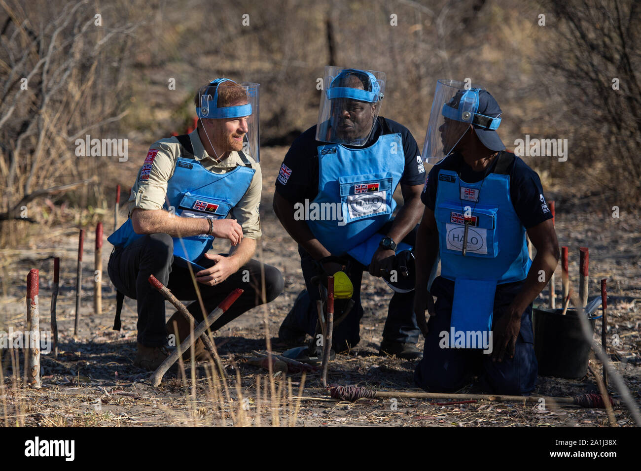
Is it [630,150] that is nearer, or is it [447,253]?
[447,253]

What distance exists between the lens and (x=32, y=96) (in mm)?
7492

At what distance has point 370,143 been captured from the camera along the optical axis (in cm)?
453

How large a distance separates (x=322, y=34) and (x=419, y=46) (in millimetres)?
1929

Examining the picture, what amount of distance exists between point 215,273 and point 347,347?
1075mm

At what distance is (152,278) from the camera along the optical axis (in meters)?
3.66

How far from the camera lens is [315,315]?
459 cm

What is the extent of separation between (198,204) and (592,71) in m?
5.16

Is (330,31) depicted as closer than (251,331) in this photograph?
No

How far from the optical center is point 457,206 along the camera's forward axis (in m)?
3.87

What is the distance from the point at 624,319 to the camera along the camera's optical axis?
16.4 feet

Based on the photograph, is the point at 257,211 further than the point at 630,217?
No

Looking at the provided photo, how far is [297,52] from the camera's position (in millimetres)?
12812

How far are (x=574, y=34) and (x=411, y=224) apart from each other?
414cm

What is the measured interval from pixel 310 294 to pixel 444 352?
1.02m

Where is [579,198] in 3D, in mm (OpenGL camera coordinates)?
(3151, 454, -8492)

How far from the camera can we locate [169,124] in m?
12.3

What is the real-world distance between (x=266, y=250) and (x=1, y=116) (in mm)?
3043

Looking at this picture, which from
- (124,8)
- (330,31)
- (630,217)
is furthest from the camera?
(330,31)

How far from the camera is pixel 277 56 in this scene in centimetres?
1295

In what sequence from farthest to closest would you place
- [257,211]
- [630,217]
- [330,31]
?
[330,31]
[630,217]
[257,211]

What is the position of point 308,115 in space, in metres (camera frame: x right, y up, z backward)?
(-0.22, 2.20, -12.77)

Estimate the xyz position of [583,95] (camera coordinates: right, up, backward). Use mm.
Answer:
(3037, 1614, -8047)
